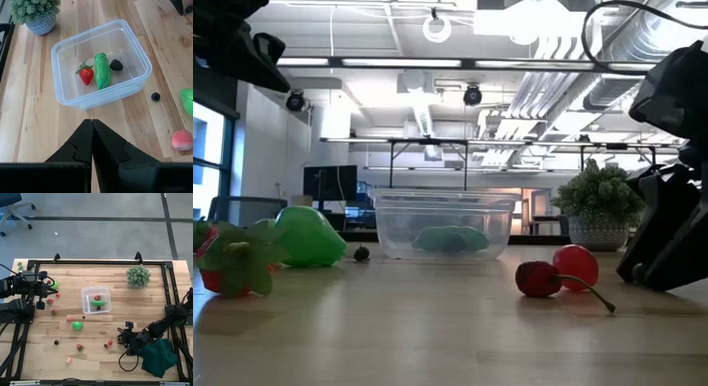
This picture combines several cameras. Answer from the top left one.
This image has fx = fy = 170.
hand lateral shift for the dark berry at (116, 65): 0.068 m right.
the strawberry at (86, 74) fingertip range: 0.264 m.
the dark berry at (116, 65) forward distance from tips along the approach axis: 0.265 m.
